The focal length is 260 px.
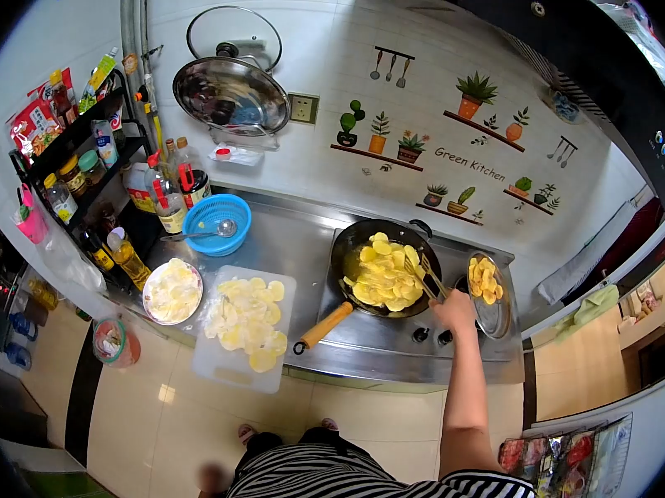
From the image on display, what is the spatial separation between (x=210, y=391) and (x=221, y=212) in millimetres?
969

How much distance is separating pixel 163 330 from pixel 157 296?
0.730 meters

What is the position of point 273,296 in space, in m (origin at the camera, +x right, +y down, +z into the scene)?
(-0.163, 0.131, 0.691)

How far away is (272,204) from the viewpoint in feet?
3.069

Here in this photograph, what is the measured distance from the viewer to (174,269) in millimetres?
661

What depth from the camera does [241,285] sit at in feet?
2.234

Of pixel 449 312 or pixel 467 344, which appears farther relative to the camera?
pixel 449 312

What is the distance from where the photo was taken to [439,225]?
87.6 centimetres

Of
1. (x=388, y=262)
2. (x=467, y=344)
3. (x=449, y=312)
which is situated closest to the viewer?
(x=467, y=344)

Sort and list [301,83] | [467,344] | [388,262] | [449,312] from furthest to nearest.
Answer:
[388,262] → [301,83] → [449,312] → [467,344]

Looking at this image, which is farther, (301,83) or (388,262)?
(388,262)

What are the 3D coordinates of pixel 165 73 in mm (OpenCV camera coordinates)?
(-567, -596, 569)

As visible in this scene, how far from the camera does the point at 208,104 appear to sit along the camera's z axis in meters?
0.516

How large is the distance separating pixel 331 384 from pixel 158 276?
105.7 centimetres

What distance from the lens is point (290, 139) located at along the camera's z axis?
0.689 meters

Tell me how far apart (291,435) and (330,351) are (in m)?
0.867

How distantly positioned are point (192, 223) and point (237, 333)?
37.5 centimetres

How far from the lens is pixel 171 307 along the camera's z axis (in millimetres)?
595

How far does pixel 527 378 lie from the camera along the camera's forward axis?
1.312 m

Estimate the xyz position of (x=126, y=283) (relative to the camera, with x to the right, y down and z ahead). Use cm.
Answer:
(-63.3, 10.4, 59.3)

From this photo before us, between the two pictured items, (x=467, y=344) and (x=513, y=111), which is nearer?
(x=467, y=344)

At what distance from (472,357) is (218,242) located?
0.740 m

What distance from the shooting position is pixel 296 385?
1284 mm
